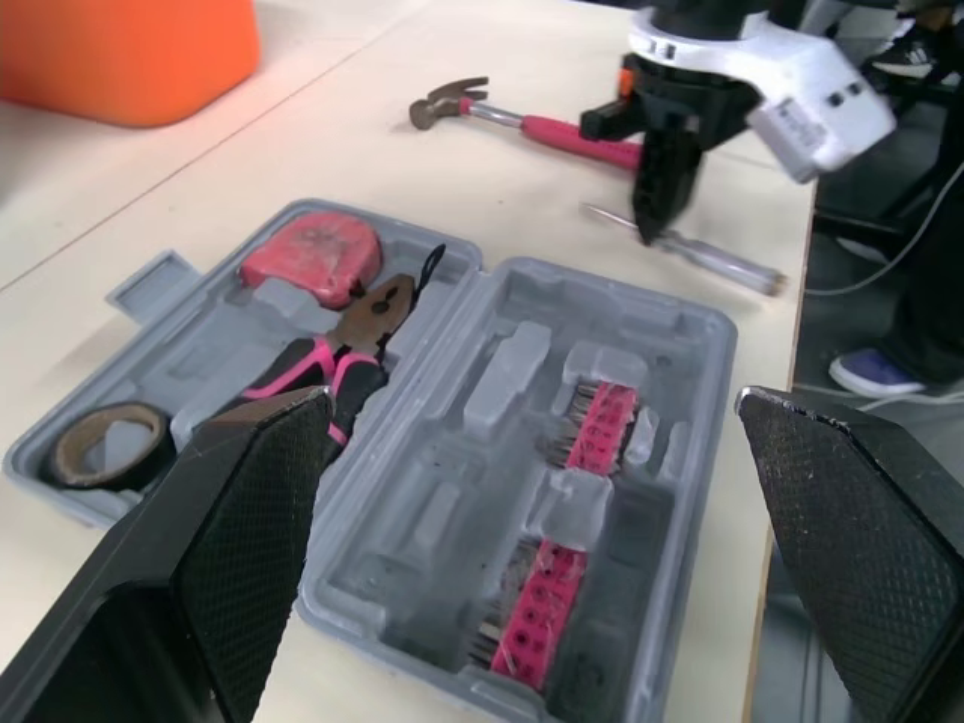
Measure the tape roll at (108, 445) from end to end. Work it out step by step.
Physical size: about 4.4 cm
Edge pixels: (53, 445), (173, 445)
Apparent size = 173 - 53 = 120 px
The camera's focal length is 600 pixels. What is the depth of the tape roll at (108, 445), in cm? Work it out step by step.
Distance = focal length * physical size / apparent size = 600 * 4.4 / 120 = 22.0 cm
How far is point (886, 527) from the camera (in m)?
0.066
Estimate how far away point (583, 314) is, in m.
0.295
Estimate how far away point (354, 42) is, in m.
0.540
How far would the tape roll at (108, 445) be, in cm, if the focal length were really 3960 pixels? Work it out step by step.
Distance = focal length * physical size / apparent size = 3960 * 4.4 / 120 = 145.2 cm
